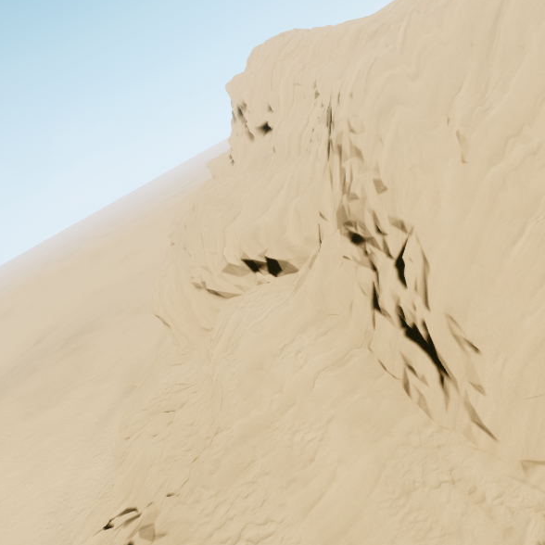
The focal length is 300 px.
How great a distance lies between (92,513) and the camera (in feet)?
55.8

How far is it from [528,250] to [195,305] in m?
19.0

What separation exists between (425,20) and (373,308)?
13.7m

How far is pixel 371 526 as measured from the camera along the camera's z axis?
31.2ft

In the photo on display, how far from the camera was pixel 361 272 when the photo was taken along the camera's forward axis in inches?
611

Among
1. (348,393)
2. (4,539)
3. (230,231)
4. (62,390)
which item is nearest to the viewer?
(348,393)

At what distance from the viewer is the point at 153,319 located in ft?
174

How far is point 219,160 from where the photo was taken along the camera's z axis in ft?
107

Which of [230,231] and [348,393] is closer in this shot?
[348,393]

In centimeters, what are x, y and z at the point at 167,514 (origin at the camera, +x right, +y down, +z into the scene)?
(-405, 930, 1111)

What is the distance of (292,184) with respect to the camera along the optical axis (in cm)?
1702

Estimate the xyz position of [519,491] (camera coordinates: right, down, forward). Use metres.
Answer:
(7.40, 6.59, 9.06)

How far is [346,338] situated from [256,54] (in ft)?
85.7

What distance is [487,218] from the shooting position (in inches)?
453

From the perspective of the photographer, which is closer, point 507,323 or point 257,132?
point 507,323

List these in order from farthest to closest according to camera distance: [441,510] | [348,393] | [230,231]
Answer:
[230,231], [348,393], [441,510]

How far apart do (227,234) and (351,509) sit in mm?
13753

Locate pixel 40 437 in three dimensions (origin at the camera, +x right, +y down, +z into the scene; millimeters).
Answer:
(-27249, 19382, 33563)

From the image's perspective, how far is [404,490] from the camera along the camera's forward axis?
33.7 feet

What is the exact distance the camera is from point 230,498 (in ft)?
35.5

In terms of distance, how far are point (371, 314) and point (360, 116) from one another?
9.09 meters

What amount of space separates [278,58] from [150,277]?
65.5 metres

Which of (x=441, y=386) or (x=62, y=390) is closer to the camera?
(x=441, y=386)
